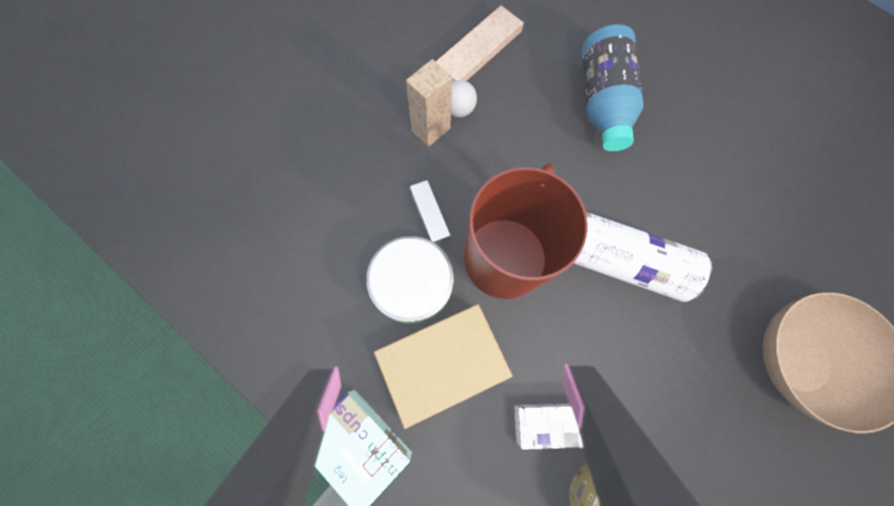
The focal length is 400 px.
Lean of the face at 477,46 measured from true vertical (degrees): 90°
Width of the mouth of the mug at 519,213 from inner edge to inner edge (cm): 9 cm
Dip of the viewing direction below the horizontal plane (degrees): 75°
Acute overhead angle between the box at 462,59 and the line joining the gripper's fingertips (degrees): 46°
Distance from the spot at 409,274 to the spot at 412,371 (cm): 9 cm
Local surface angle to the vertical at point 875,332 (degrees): 18°
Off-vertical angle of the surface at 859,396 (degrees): 39°
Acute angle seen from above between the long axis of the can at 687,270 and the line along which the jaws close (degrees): 21°
